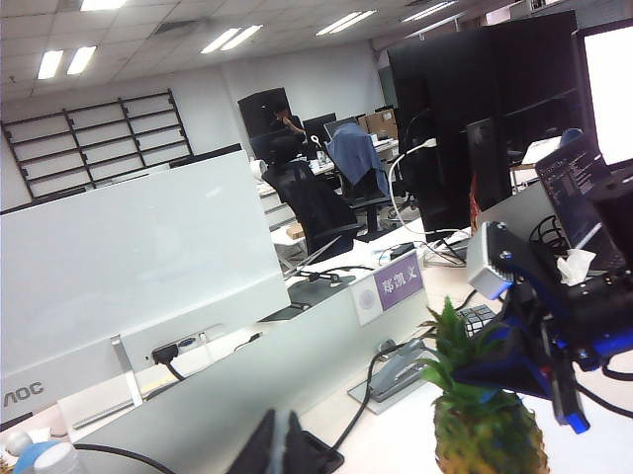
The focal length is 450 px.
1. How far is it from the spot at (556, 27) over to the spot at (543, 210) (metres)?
Approximately 0.636 m.
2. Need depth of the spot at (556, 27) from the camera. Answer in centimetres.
Approximately 138.9 cm.
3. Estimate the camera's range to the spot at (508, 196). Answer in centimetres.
Approximately 122.2 cm.
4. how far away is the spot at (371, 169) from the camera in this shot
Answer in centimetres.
Approximately 376.0 cm.
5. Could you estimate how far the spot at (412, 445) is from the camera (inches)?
Approximately 24.9 in.
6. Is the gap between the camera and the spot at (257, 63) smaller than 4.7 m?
No.
